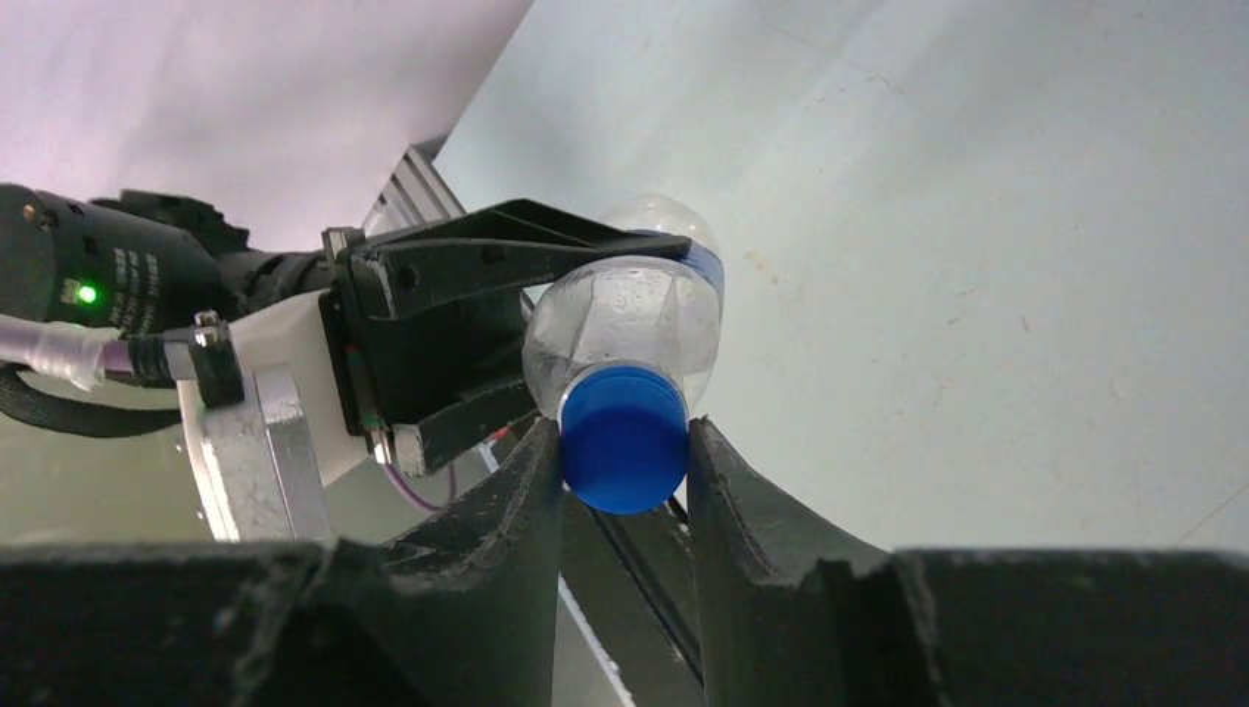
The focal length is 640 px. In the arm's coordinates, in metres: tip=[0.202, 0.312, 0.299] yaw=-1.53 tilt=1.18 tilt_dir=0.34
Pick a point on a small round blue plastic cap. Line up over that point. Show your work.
Small round blue plastic cap: pixel (622, 413)
Where the gripper would land: (915, 459)
Error right in the image ≈ 0.009 m (measured parallel to the ground, though from here the point appears left of the landing spot)
Error up in the image ≈ 0.002 m
Image right, in the arm's axes = (cos(yaw), sin(yaw)) = (cos(-1.53), sin(-1.53)) = (0.041, -0.999)
Image up, in the arm's axes = (-sin(yaw), cos(yaw)) = (0.999, 0.041)
Move = error right · image right + error up · image up = 0.009 · (0.041, -0.999) + 0.002 · (0.999, 0.041) = (0.002, -0.009) m
New position = tip + move = (0.202, 0.312) + (0.002, -0.009) = (0.204, 0.303) m
Length of the move = √(0.002² + (-0.009)²) = 0.009 m
Lined up before the move (within 0.02 m)? 0.009 < 0.02, so yes
